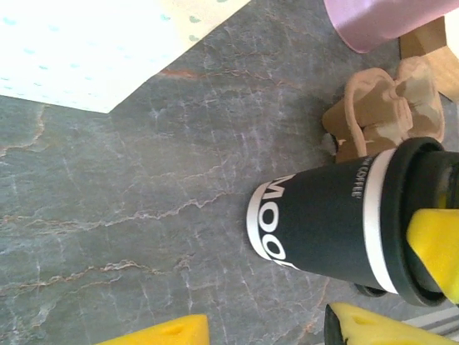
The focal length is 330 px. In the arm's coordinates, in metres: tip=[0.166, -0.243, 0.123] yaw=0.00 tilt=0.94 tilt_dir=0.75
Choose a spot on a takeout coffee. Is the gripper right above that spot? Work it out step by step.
Takeout coffee: pixel (333, 221)
Going straight down, the gripper lands at: (119, 287)
Error right in the picture ~ 0.075 m
Error up in the picture ~ 0.034 m
Picture right, in the arm's axes = (cos(yaw), sin(yaw)) = (cos(0.00), sin(0.00)) = (1.000, 0.000)
Picture up, in the arm's axes = (-sin(yaw), cos(yaw)) = (0.000, 1.000)
Move = error right * picture right + error up * picture up = 0.075 * (1.000, 0.000) + 0.034 * (0.000, 1.000) = (0.075, 0.034) m
New position = tip + move = (0.166, -0.243) + (0.075, 0.034) = (0.241, -0.209) m
Length of the move = sqrt(0.075**2 + 0.034**2) = 0.082 m
Lined up (within 0.02 m)? 0.082 >= 0.02, so no
